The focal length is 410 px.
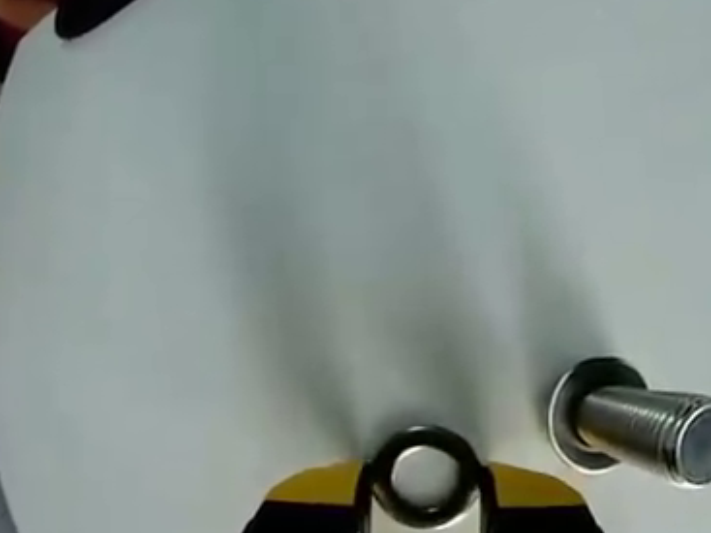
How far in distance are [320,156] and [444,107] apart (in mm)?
51

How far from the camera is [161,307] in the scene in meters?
0.15

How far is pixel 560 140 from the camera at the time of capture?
138 millimetres

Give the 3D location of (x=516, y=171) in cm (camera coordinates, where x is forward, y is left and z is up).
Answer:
(13.8, -5.7, 3.5)

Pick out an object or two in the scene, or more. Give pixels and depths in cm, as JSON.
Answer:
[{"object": "large dark washer", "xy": [429, 437], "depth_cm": 12.0}, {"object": "upright threaded bolt", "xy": [657, 433], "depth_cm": 5.9}, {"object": "white table", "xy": [413, 146], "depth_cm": 14.6}]

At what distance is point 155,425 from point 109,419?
0.03 metres

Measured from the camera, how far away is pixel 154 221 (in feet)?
0.52

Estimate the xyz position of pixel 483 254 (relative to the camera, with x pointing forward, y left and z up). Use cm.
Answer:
(13.3, -4.3, 0.4)

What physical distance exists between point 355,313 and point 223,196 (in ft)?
0.23

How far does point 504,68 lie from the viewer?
0.15 meters

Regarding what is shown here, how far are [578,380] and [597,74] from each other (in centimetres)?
13.1

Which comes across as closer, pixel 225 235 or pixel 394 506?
pixel 394 506

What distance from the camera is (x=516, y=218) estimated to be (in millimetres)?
134

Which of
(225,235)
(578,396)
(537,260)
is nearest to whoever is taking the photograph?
(578,396)

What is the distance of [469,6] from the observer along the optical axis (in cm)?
16.0

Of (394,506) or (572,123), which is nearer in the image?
(394,506)

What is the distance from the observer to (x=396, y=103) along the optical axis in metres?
0.15

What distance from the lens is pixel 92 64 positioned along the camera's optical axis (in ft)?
0.65
